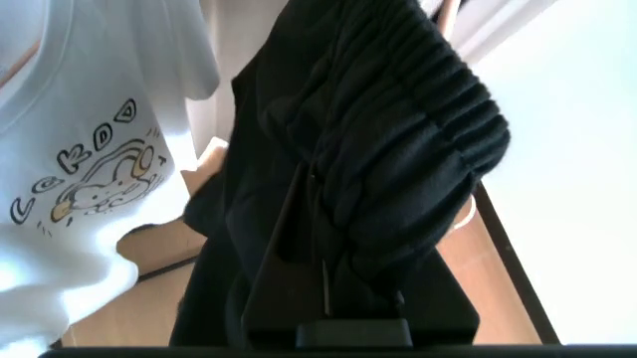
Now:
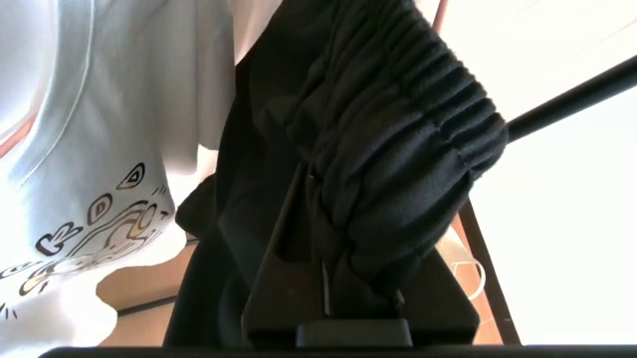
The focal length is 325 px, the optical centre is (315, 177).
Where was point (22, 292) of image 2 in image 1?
[53, 219]
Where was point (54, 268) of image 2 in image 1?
[75, 195]
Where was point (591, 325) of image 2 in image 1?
[583, 240]
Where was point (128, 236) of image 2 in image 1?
[133, 174]
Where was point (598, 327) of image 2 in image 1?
[590, 241]
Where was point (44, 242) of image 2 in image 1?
[63, 157]
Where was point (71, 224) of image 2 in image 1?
[81, 146]
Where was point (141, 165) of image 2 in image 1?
[132, 101]
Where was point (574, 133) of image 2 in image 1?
[554, 57]
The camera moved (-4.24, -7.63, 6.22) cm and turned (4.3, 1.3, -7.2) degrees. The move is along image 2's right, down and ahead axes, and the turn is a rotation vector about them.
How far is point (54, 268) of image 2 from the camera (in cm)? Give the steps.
Same point in image 1: (75, 195)
Lens distortion: small
Corrected for the turn = (75, 195) rotated by (-4.3, -1.3, 7.2) degrees = (61, 189)
Parallax in y = 189 − 268 = -79 px
Pixels from centre = 189 − 177 = 12 px
Depth = (focal length × move down − pixels from centre × move ahead) / parallax = (325 × (-7.63) − 12 × 6.22) / (-79) = (-2479.75 − 74.64) / (-79) = -2554.39 / (-79) = 32.3 cm
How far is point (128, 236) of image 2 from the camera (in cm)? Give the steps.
Same point in image 1: (133, 174)
Lens distortion: small
Corrected for the turn = (133, 174) rotated by (-4.3, -1.3, 7.2) degrees = (124, 175)
Parallax in y = 175 − 236 = -61 px
Pixels from centre = 175 − 177 = -2 px
Depth = (focal length × move down − pixels from centre × move ahead) / parallax = (325 × (-7.63) − (-2) × 6.22) / (-61) = (-2479.75 − (-12.44)) / (-61) = -2467.31 / (-61) = 40.4 cm
